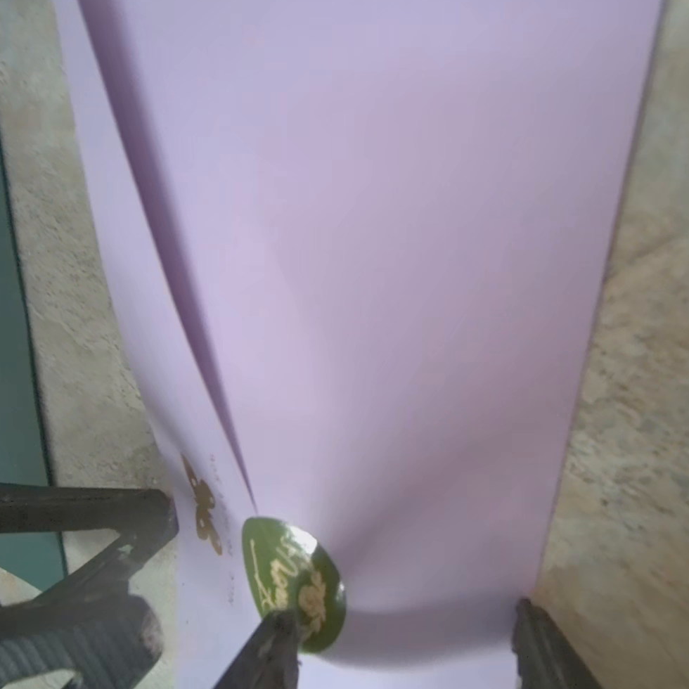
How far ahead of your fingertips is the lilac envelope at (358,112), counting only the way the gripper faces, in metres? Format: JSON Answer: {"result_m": 0.032}
